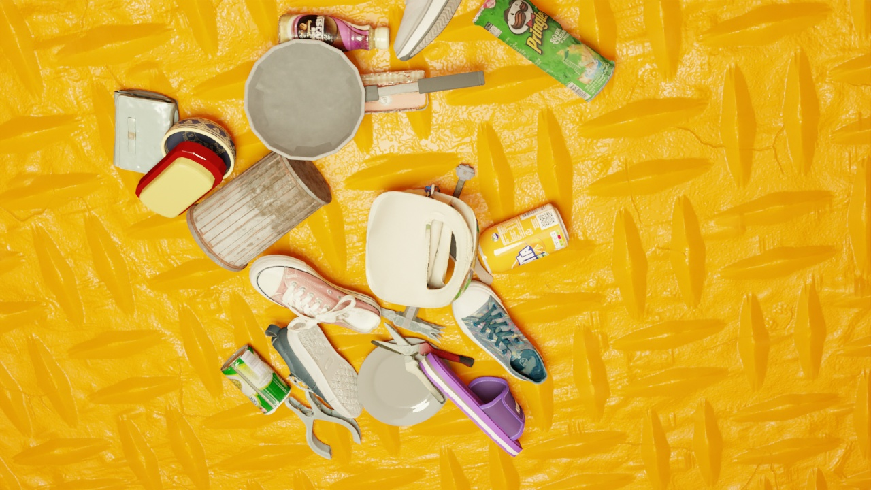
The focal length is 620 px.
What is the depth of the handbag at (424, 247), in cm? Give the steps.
Edge pixels: (423, 193), (423, 308)
Real size across the view ≈ 18.3 cm
Size in the image = 308 - 193 = 115 px
Depth = focal length × real size / size in the image = 620 × 18.3 / 115 = 98.7 cm
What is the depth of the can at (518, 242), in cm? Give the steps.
Edge pixels: (479, 257), (563, 222)
Real size across the view ≈ 15.2 cm
Size in the image = √((563 - 479)² + (257 - 222)²) = 91 px
Depth = focal length × real size / size in the image = 620 × 15.2 / 91 = 103.6 cm
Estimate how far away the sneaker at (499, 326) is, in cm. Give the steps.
Edge pixels: (460, 295), (545, 380)
Real size across the view ≈ 21.0 cm
Size in the image = √((545 - 460)² + (380 - 295)²) = 120 px
Depth = focal length × real size / size in the image = 620 × 21.0 / 120 = 108.5 cm
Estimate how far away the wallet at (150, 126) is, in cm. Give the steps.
Edge pixels: (144, 90), (144, 173)
Real size across the view ≈ 13.5 cm
Size in the image = 173 - 90 = 83 px
Depth = focal length × real size / size in the image = 620 × 13.5 / 83 = 100.8 cm
